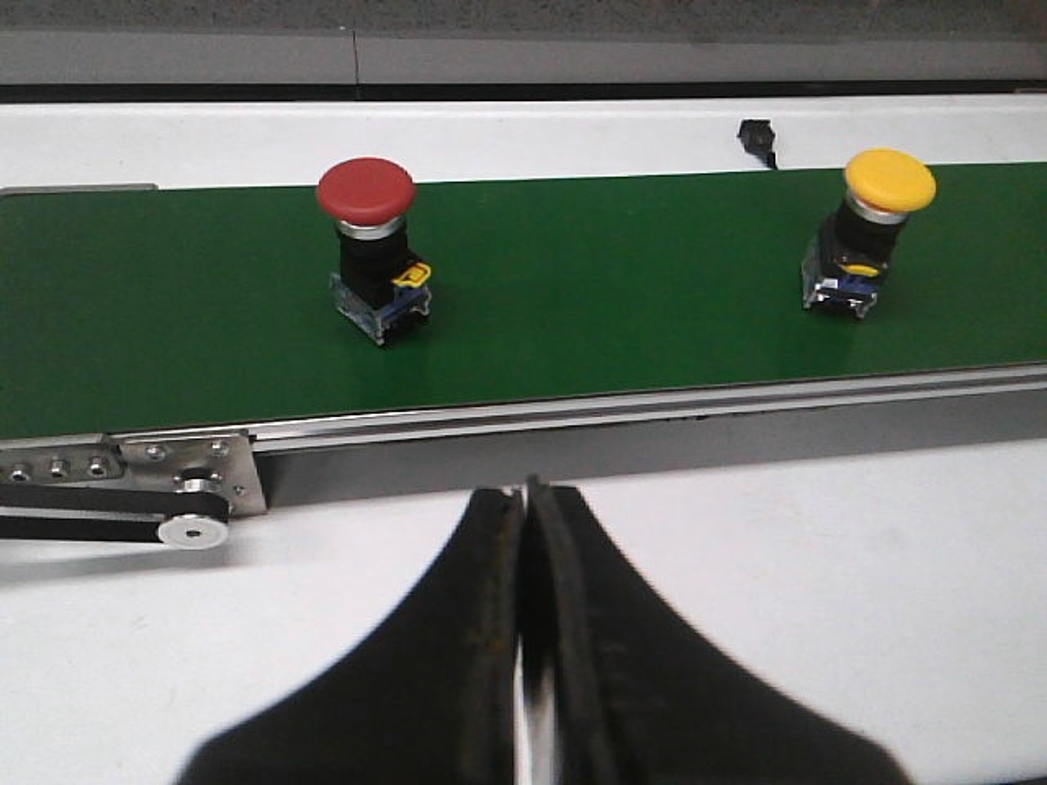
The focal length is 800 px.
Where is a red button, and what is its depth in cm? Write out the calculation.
Pixel: (365, 192)
Opposite edges: (318, 191), (416, 191)
Size in the image = 416 - 318 = 98 px
True size: about 3.8 cm
Distance = focal length * true size / size in the image = 800 * 3.8 / 98 = 31.0 cm
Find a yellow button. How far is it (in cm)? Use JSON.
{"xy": [889, 179], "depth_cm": 34.9}
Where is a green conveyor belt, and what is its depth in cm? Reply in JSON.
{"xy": [161, 309], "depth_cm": 36.3}
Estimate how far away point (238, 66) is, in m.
0.564
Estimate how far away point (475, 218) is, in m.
0.420
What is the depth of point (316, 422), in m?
0.335
